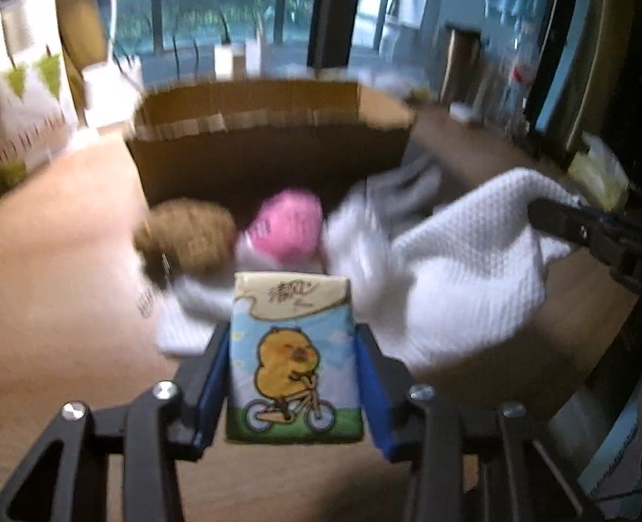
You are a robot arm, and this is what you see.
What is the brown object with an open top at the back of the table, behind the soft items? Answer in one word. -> Box
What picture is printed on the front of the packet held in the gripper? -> It shows a yellow cartoon animal riding a bicycle on green ground.
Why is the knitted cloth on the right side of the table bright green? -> It isn't green; it's white.
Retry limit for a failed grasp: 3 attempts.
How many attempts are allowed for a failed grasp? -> 3 attempts
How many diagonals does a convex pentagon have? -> A convex pentagon has five diagonals.
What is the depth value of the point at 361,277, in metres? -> approximately 0.176 metres
